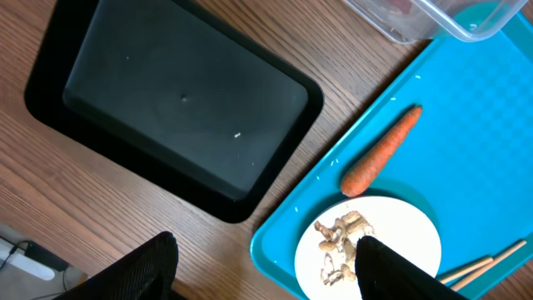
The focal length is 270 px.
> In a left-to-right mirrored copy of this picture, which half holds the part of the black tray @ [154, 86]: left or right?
Right.
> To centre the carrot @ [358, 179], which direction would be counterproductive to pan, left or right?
Left.
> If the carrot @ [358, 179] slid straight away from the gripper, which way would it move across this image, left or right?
Right.
